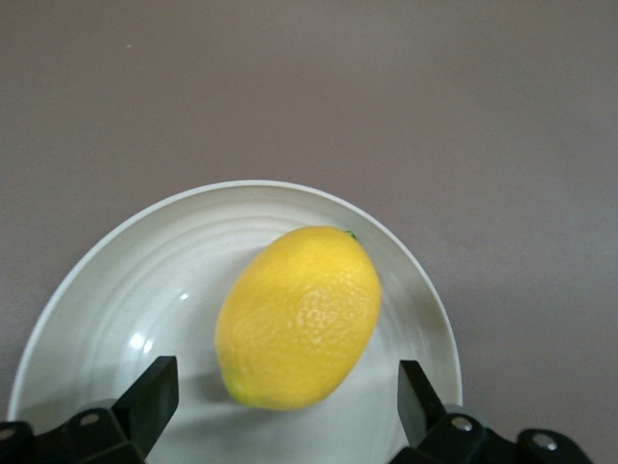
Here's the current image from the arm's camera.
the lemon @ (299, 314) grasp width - 77 millimeters.
